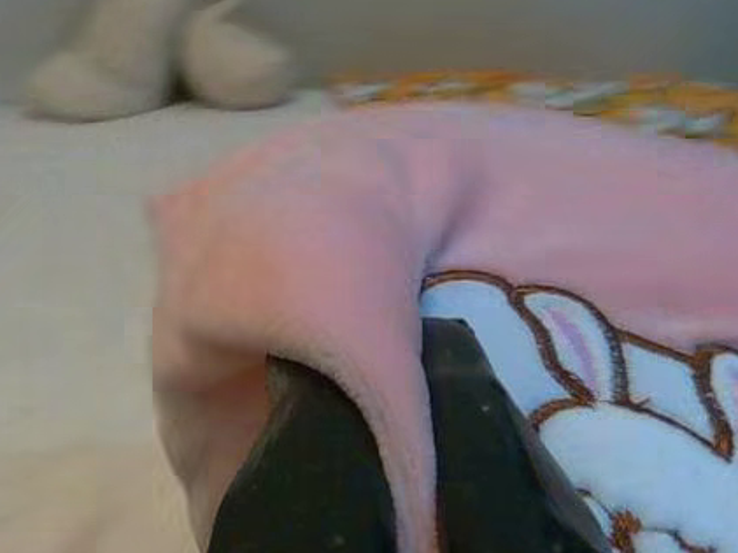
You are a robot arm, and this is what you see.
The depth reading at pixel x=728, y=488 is 9 centimetres.
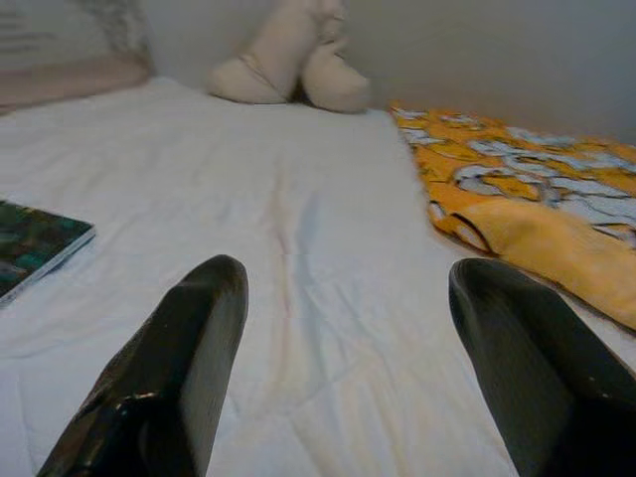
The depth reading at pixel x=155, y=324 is 7 centimetres.
